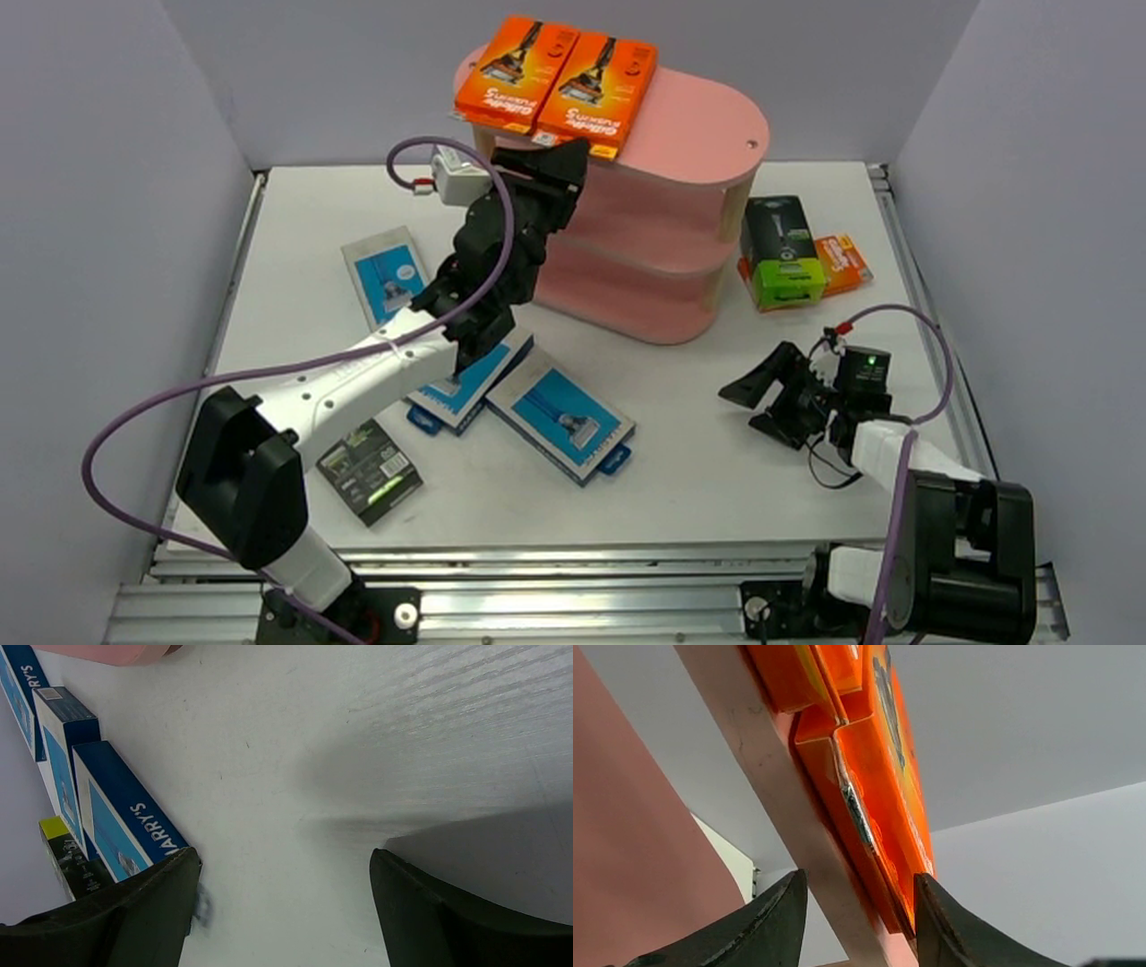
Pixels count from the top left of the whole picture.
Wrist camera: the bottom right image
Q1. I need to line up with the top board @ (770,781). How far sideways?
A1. I'd say 2.7 cm to the left.

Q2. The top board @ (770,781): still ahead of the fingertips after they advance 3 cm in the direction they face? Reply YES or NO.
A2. NO

